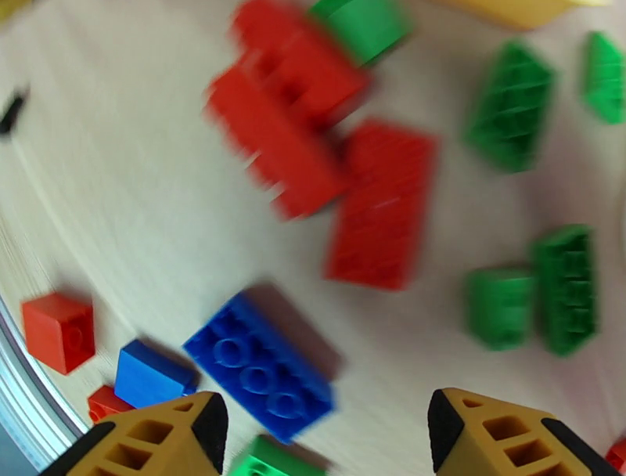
Along the viewing direction, how far away is the blue brick @ (259, 369)?

The camera is separated from the blue brick @ (259, 369) by 0.128 meters.

Would you say the surface at (280, 178) lies more than 0.09 meters from where the camera is? True or false?

true

From where this photo was taken, how far away is the surface at (593, 216)?

The surface at (593, 216) is at a depth of 0.143 meters.

What's the range from the camera to the surface at (414, 213)?

The surface at (414, 213) lies at roughly 0.123 meters from the camera.

